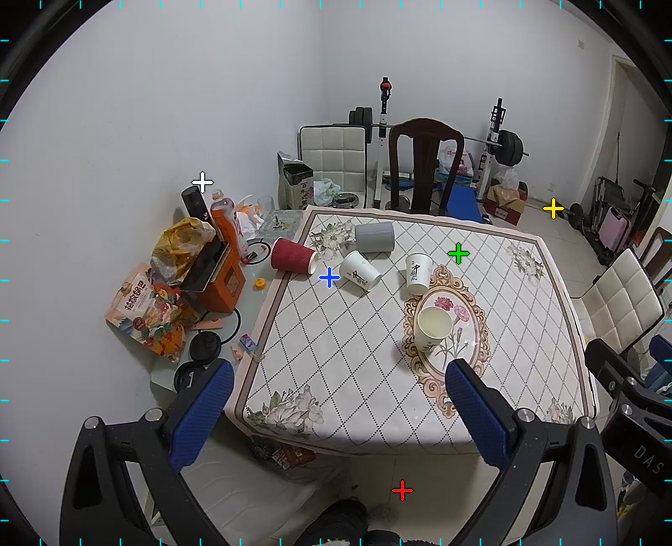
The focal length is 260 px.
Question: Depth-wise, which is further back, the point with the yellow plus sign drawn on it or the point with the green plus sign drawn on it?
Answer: point with the yellow plus sign drawn on it

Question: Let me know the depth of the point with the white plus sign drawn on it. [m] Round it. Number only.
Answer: 0.66

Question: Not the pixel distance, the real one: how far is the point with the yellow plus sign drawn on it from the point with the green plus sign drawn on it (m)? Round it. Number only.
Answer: 2.73

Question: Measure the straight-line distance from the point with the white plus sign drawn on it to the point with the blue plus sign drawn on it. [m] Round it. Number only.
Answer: 0.49

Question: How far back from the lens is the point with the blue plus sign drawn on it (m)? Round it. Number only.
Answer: 0.67

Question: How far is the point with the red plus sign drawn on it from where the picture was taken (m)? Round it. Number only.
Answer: 0.81

